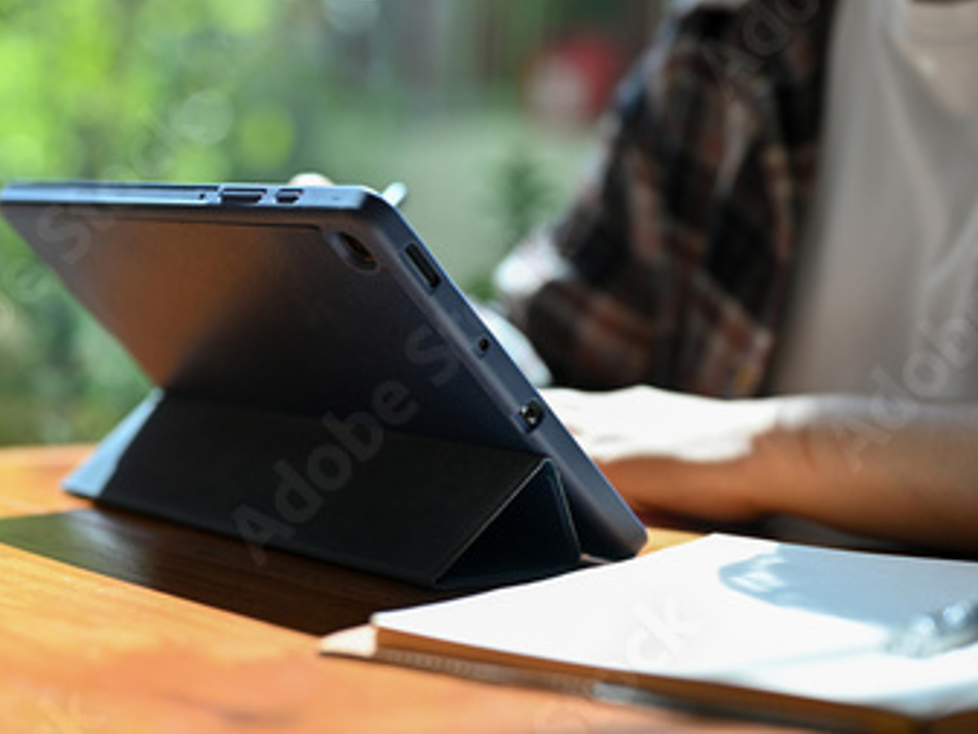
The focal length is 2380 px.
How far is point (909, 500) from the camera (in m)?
0.833
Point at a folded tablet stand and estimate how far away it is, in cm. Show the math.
Location: (338, 491)
Edge pixels: (94, 451), (576, 532)
Apparent size = sqrt((576 - 94)^2 + (532 - 451)^2) = 489 px
Real size: about 15.7 cm
Distance from the camera = focal length * real size / apparent size = 2380 * 15.7 / 489 = 76.4 cm
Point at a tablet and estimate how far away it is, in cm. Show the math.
Location: (303, 323)
Edge pixels: (7, 190), (645, 532)
Apparent size = sqrt((645 - 7)^2 + (532 - 190)^2) = 724 px
Real size: about 22.7 cm
Distance from the camera = focal length * real size / apparent size = 2380 * 22.7 / 724 = 74.6 cm
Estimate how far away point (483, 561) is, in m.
0.727
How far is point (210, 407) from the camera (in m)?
0.849
